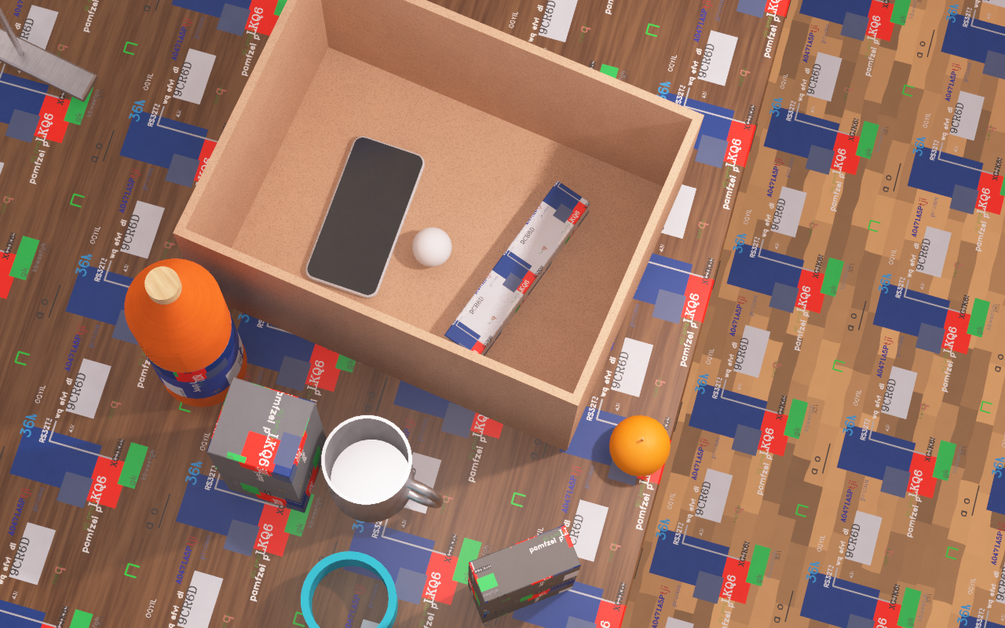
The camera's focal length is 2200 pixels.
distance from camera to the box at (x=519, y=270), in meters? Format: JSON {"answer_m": 2.18}
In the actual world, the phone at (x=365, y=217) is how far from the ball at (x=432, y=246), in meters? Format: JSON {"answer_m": 0.08}
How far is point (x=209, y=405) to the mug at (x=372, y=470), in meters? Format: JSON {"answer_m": 0.18}
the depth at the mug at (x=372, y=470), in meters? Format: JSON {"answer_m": 2.17}
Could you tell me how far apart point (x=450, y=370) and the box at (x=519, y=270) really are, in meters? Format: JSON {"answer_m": 0.18}
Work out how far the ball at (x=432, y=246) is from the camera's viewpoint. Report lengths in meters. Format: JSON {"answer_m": 2.18}
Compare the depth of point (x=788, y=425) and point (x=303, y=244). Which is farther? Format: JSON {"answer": "point (x=788, y=425)"}
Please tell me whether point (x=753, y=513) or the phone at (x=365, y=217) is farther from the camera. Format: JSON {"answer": "point (x=753, y=513)"}
